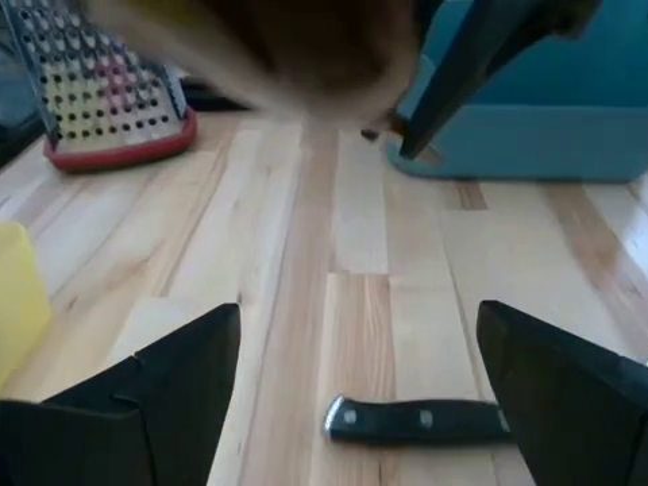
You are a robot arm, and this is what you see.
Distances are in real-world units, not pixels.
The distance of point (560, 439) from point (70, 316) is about 0.307 metres.
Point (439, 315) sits 0.284 metres from the camera.
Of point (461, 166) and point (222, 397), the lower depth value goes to point (222, 397).
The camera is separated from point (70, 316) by 0.296 metres.
